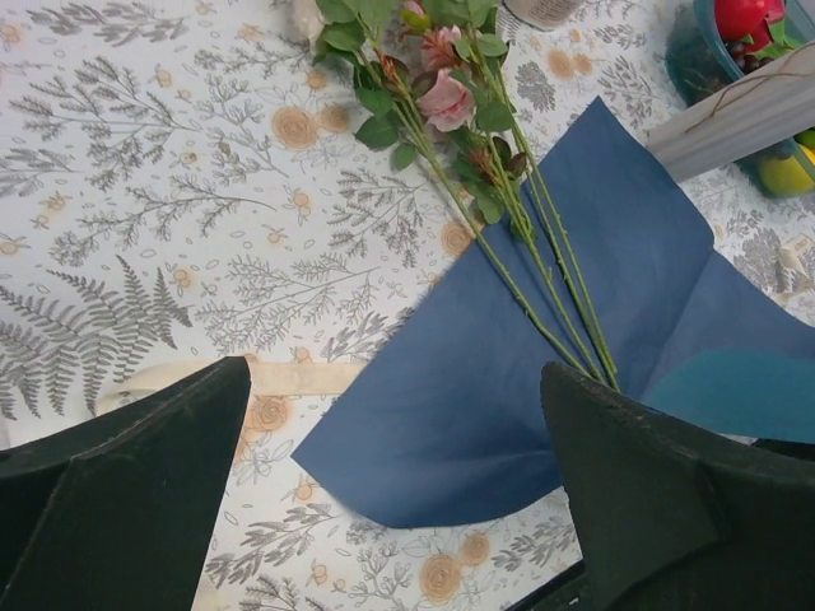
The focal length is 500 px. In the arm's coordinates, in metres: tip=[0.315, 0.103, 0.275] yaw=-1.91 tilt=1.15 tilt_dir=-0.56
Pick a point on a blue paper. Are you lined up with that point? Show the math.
Blue paper: pixel (434, 439)
Where the gripper would land, going straight down: (248, 400)
Error right in the picture ≈ 0.160 m
Error up in the picture ≈ -0.030 m
Picture right, in the arm's axes = (cos(yaw), sin(yaw)) = (cos(-1.91), sin(-1.91)) = (-0.333, -0.943)
Picture up, in the arm's axes = (-sin(yaw), cos(yaw)) = (0.943, -0.333)
Move = error right · picture right + error up · picture up = 0.160 · (-0.333, -0.943) + (-0.030) · (0.943, -0.333) = (-0.082, -0.141) m
Goal = tip + move = (0.315, 0.103) + (-0.082, -0.141) = (0.233, -0.038) m
Length of the move = √((-0.082)² + (-0.141)²) = 0.163 m
Lined up (within 0.02 m)? 0.163 ≥ 0.02, so no
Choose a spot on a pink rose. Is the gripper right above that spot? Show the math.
Pink rose: pixel (448, 105)
Where the gripper would land, going straight down: (248, 400)
Error right in the picture ≈ 0.153 m
Error up in the picture ≈ 0.268 m
Picture right, in the arm's axes = (cos(yaw), sin(yaw)) = (cos(-1.91), sin(-1.91)) = (-0.333, -0.943)
Picture up, in the arm's axes = (-sin(yaw), cos(yaw)) = (0.943, -0.333)
Move = error right · picture right + error up · picture up = 0.153 · (-0.333, -0.943) + 0.268 · (0.943, -0.333) = (0.202, -0.234) m
Goal = tip + move = (0.315, 0.103) + (0.202, -0.234) = (0.517, -0.131) m
Length of the move = √(0.202² + (-0.234)²) = 0.309 m
Lined up (within 0.02 m)? 0.309 ≥ 0.02, so no
